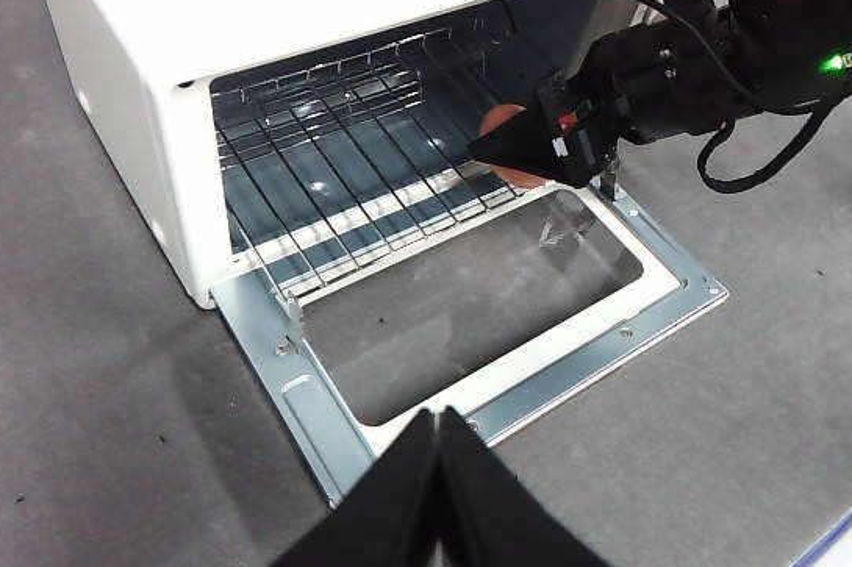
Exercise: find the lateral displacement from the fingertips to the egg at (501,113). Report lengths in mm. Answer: 40 mm right.
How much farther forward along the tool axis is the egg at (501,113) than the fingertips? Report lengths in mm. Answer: Approx. 366 mm.
